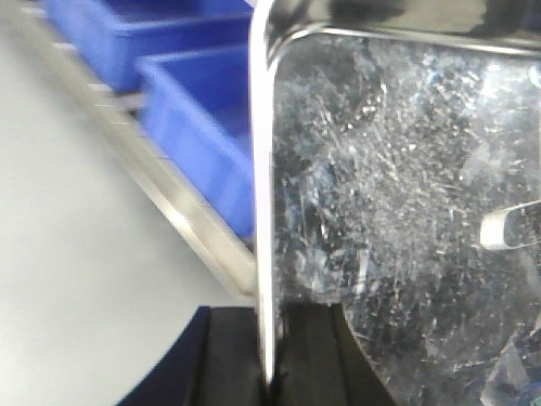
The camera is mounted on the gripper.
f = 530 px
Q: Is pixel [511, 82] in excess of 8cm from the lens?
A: Yes.
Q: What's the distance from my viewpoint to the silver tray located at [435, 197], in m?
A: 0.163m.
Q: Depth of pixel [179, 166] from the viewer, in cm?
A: Approximately 141.3cm.
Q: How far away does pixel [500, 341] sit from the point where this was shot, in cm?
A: The depth is 18.1cm.
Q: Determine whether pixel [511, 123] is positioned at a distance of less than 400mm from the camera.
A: Yes.
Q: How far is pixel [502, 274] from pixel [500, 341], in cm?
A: 2.4cm
